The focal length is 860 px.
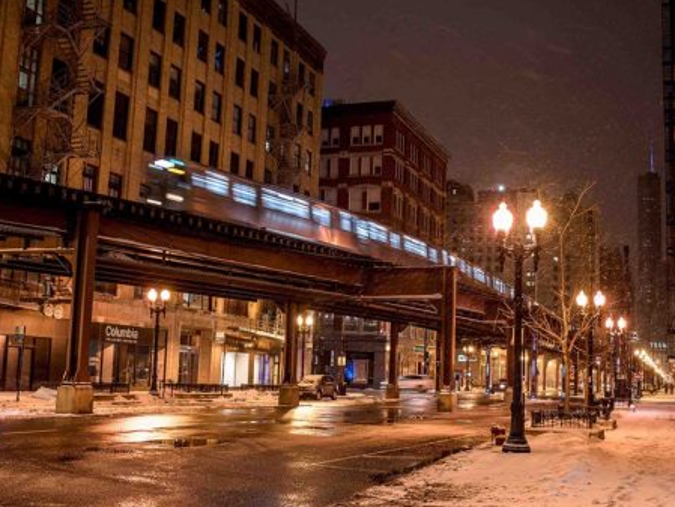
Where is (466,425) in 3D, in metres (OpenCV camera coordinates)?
(4.79, 6.35, 31.88)

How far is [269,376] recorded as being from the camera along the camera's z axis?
234ft

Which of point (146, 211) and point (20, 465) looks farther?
point (146, 211)

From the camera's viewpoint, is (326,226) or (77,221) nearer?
(77,221)

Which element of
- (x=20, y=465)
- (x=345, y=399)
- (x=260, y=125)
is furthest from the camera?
(x=260, y=125)

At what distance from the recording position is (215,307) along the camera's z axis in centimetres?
6094

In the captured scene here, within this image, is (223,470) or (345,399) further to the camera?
(345,399)

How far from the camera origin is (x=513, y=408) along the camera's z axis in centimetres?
1888

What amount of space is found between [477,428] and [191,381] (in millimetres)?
32065

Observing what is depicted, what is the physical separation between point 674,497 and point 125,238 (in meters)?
23.1

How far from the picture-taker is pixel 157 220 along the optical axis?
104 ft

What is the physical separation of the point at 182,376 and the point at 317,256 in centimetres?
2158

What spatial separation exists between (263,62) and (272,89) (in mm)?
2911

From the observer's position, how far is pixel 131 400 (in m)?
38.0

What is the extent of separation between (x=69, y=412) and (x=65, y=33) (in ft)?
72.1

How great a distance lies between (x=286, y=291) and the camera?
43.1 meters

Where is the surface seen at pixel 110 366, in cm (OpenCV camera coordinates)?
(-1325, 658, 5014)

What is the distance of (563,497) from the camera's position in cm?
1210

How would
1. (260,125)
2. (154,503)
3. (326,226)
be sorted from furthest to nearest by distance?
1. (260,125)
2. (326,226)
3. (154,503)

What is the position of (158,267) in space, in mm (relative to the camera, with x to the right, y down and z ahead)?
(-7730, 584, 37135)

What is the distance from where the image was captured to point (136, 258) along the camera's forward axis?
37820 mm

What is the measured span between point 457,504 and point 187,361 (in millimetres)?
48552

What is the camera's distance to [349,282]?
43.8 metres
